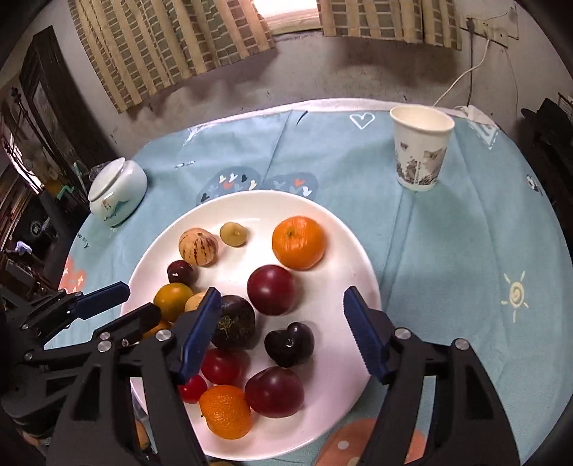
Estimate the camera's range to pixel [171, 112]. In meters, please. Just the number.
0.886

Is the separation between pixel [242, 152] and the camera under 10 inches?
nope

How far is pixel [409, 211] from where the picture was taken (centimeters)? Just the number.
20.1

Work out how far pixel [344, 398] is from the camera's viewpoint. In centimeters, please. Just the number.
10.8

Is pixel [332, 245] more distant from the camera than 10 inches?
nope

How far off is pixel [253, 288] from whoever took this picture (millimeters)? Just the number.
159

